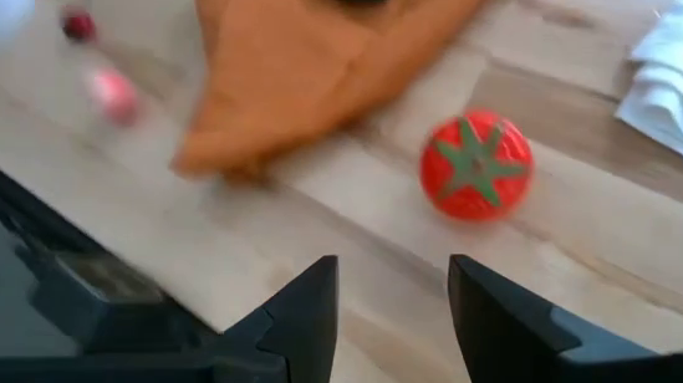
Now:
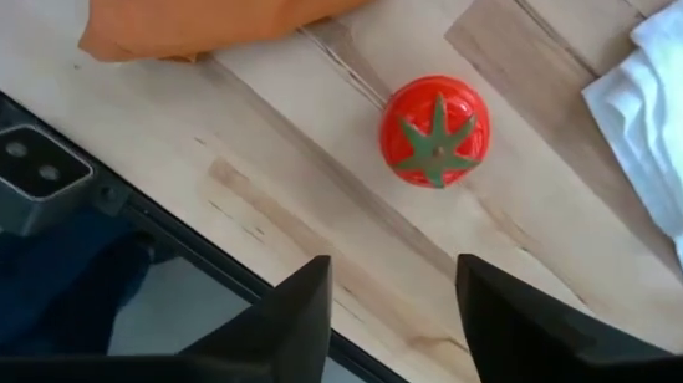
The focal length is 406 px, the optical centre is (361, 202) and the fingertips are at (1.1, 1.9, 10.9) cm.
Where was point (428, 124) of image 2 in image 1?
[458, 137]
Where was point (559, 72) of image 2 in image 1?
[584, 110]
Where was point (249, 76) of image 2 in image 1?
[302, 184]
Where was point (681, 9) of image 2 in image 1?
[661, 27]
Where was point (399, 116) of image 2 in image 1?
[431, 140]
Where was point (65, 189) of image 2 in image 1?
[131, 300]
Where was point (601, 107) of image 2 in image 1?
[640, 114]
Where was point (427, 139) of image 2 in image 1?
[462, 152]
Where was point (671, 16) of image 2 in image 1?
[656, 33]
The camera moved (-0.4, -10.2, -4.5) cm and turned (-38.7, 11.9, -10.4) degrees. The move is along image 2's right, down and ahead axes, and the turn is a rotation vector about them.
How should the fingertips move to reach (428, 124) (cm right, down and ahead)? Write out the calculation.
Same point in image 1: (458, 137)
Lens distortion: small
Without the rotation = (458, 137) rotated by (38.7, -11.9, 10.4) degrees = (437, -209)
Shift in y = -209 - 124 = -333 px
Pixels from centre = -209 - 202 = -411 px
Depth = (focal length * move down - pixels from centre * move ahead) / shift = (406 * (-10.2) - (-411) * (-4.5)) / (-333) = (-4141.2 - 1849.5) / (-333) = -5990.7 / (-333) = 18.0 cm
Right of the camera = (x - centre x) * depth / focal length = (428 - 361) * 18.0 / 406 = 3.0 cm
Down from the camera = (y - centre y) * depth / focal length = (124 - 202) * 18.0 / 406 = -3.5 cm
From the fingertips = (right, down, depth) - fingertips = (3.0, -3.5, 18.0) - (1.1, 1.9, 10.9) = (1.9, -5.4, 7.1) cm
Between the fingers? no
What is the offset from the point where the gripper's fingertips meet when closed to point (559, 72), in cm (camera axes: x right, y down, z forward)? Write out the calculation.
Same point in image 1: (584, 110)
Lens distortion: small
Without the rotation = (584, 110) rotated by (38.7, -11.9, 10.4) degrees = (601, -200)
Shift in y = -200 - 72 = -272 px
Pixels from centre = -200 - 202 = -402 px
Depth = (focal length * move down - pixels from centre * move ahead) / shift = (406 * (-10.2) - (-402) * (-4.5)) / (-272) = (-4141.2 - 1809) / (-272) = -5950.2 / (-272) = 21.9 cm
Right of the camera = (x - centre x) * depth / focal length = (559 - 361) * 21.9 / 406 = 10.7 cm
Down from the camera = (y - centre y) * depth / focal length = (72 - 202) * 21.9 / 406 = -7.0 cm
From the fingertips = (right, down, depth) - fingertips = (10.7, -7.0, 21.9) - (1.1, 1.9, 10.9) = (9.6, -8.9, 11.0) cm
Between the fingers? no
